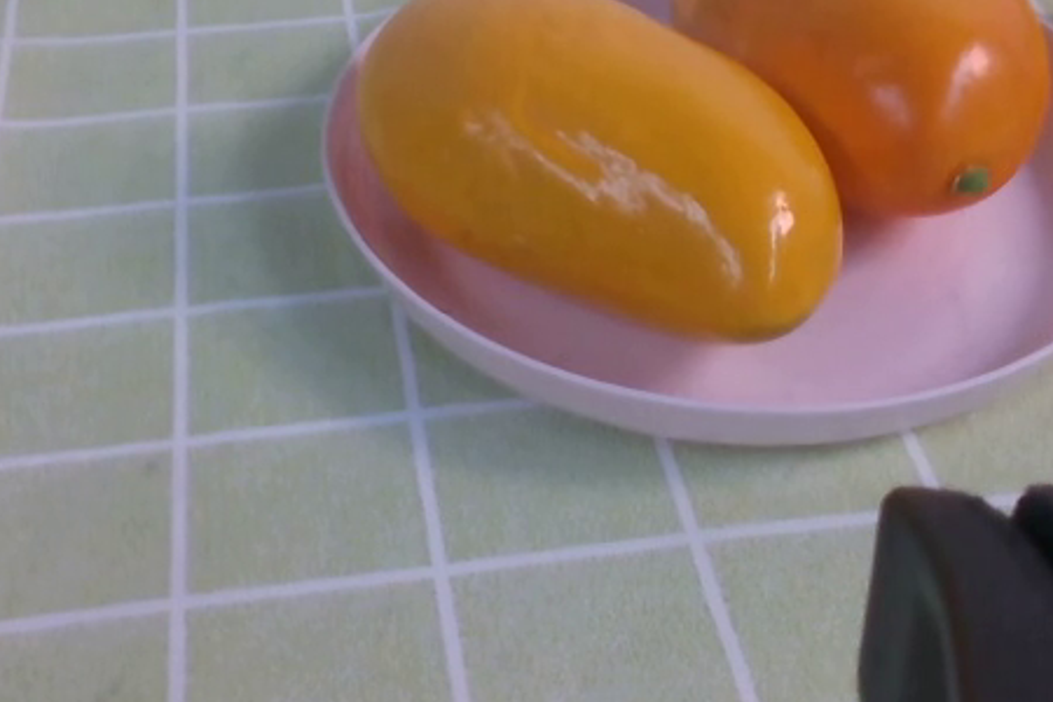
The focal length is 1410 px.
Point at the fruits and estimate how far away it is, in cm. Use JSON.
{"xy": [595, 150], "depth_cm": 26.7}
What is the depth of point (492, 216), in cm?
27.8
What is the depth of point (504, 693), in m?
0.239
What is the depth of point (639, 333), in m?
0.298
